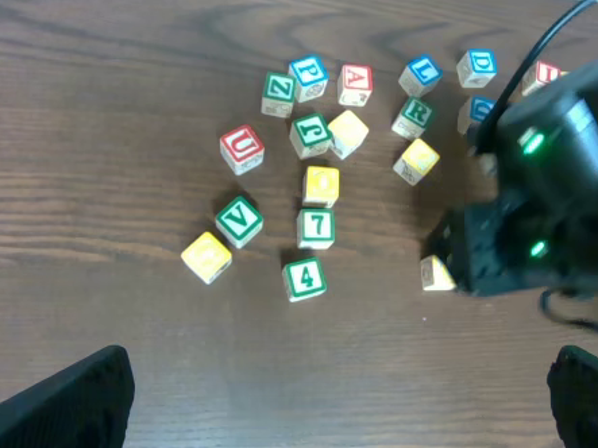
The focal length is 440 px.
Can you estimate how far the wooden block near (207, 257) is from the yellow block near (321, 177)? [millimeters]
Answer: about 124 mm
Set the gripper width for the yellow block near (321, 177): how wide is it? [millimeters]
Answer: about 31 mm
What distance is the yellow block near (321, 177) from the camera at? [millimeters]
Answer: about 405 mm
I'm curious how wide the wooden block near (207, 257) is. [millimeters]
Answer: about 34 mm
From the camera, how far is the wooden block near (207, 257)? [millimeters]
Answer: about 363 mm
